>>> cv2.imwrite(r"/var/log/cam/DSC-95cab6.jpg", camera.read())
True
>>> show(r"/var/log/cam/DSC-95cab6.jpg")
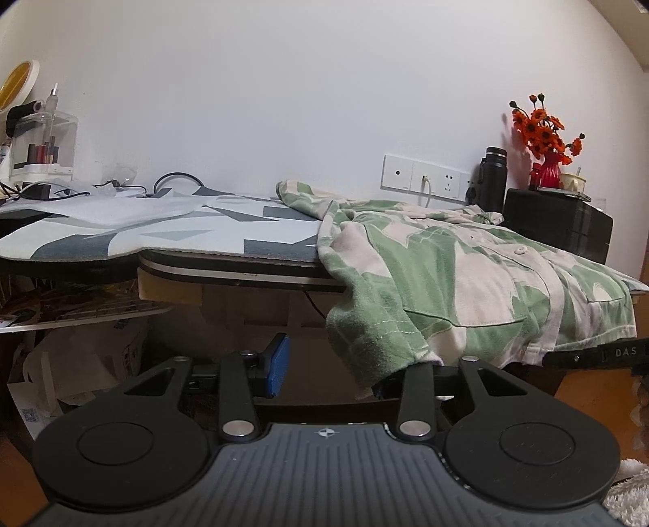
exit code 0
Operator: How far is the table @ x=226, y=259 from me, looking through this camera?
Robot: 17.2 cm
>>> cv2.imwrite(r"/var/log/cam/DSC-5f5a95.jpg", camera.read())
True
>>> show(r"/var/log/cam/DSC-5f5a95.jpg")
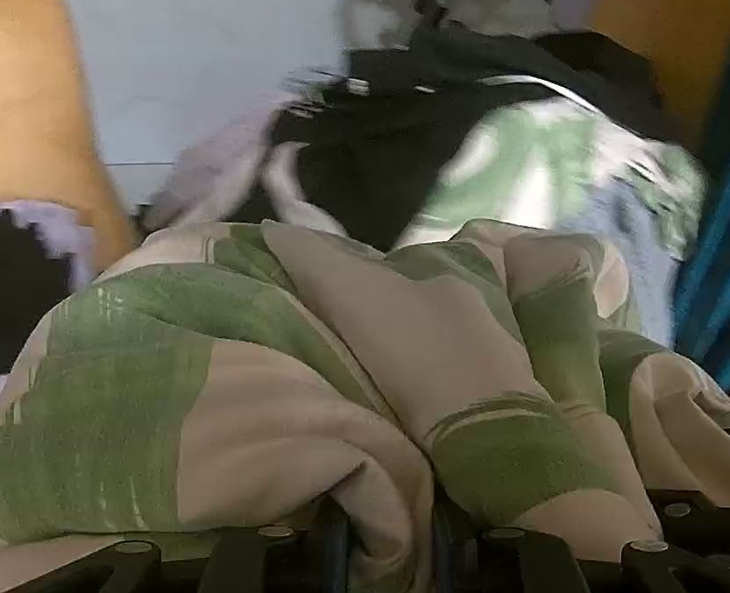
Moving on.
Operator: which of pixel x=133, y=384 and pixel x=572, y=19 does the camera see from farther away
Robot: pixel x=572, y=19
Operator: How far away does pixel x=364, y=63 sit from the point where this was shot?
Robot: 66.0 cm
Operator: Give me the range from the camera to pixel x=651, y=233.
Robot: 66.8 cm
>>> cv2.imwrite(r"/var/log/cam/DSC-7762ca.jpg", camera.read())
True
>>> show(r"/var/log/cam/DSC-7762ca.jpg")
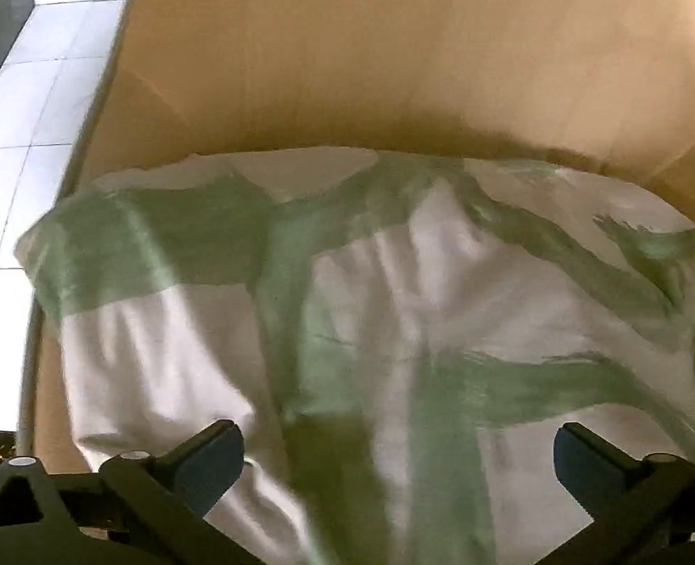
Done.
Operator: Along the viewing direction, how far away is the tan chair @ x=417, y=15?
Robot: 31.4 cm
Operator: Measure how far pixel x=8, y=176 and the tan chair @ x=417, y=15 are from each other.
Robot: 91.4 cm
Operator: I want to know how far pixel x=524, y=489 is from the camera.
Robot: 19.5 cm
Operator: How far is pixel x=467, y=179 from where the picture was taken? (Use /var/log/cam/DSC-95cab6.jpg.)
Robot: 84.6 cm
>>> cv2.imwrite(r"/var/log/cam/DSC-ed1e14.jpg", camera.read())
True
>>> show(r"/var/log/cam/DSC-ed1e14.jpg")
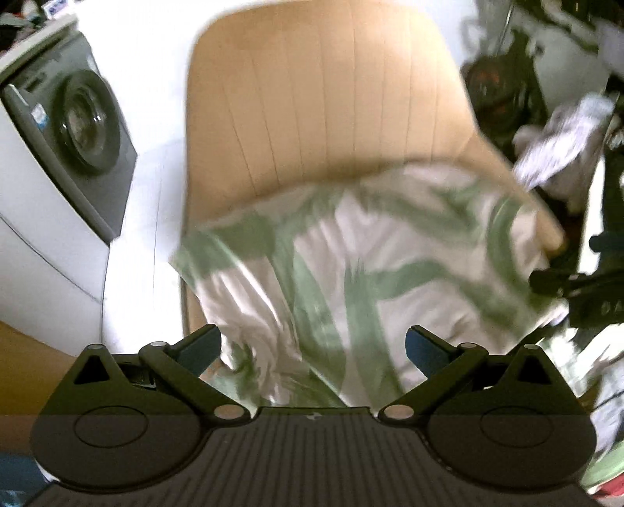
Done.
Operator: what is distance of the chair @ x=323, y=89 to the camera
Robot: 35.5 cm
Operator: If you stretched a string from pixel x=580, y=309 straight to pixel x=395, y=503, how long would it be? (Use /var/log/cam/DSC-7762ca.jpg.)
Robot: 13.3 cm
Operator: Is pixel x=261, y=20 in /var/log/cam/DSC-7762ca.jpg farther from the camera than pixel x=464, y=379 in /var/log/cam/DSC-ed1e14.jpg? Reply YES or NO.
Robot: YES
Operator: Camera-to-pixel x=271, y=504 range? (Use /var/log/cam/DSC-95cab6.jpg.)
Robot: 3.9 cm
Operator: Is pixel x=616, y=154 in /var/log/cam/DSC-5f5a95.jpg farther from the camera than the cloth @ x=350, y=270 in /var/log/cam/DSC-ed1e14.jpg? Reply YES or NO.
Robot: YES
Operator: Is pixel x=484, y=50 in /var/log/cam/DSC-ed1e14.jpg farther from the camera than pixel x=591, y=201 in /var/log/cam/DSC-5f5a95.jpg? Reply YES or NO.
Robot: YES
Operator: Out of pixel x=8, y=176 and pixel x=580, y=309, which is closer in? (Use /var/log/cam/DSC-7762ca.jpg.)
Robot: pixel x=580, y=309
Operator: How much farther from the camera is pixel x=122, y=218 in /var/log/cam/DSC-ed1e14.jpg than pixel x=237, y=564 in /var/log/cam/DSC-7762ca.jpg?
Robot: 100.6 cm
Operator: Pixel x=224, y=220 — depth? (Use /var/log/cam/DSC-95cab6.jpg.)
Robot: 28.7 cm
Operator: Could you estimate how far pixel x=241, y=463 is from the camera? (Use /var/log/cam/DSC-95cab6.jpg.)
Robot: 4.9 cm
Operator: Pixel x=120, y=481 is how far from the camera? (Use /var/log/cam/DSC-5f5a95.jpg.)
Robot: 11.1 cm
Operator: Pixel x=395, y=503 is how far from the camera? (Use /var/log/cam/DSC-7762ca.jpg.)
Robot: 19.2 cm
